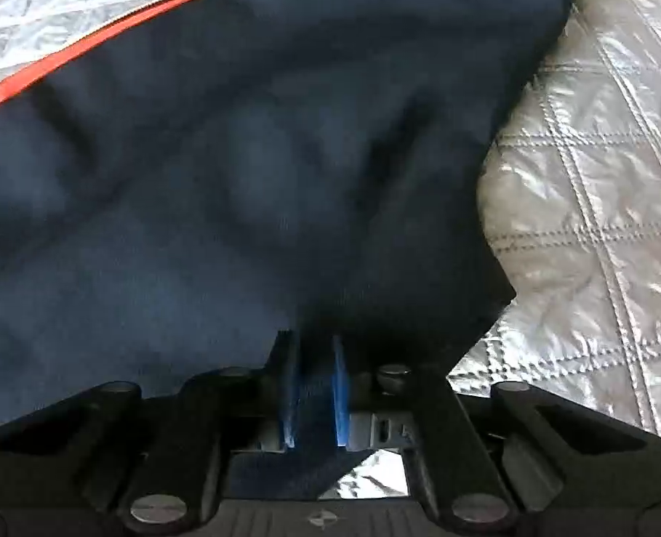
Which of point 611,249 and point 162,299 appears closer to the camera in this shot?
point 162,299

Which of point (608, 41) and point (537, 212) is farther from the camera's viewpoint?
point (608, 41)

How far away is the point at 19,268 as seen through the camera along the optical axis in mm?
174

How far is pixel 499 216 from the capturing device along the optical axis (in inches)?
7.78

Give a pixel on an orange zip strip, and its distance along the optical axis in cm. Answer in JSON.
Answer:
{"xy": [25, 78], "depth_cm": 22.5}

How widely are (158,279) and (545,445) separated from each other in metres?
0.130

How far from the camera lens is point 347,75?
0.701ft

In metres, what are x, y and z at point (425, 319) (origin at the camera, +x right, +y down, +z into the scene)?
(0.029, 0.016, 0.167)

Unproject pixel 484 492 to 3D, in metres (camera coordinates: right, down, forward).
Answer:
(0.020, 0.029, 0.064)

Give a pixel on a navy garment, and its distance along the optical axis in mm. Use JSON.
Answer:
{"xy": [179, 143], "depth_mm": 203}

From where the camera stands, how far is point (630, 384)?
16.1cm

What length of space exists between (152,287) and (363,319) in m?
0.067

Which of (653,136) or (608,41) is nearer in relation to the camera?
(653,136)

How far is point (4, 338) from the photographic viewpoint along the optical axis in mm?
160

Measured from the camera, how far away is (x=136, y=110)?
21.7 cm

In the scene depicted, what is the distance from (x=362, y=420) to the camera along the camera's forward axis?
10.0 centimetres

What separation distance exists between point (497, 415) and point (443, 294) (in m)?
0.087

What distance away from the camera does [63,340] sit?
0.524 feet

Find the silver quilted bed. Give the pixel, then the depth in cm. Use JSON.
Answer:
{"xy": [651, 172], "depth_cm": 20.7}

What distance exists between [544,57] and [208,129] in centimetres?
16.8
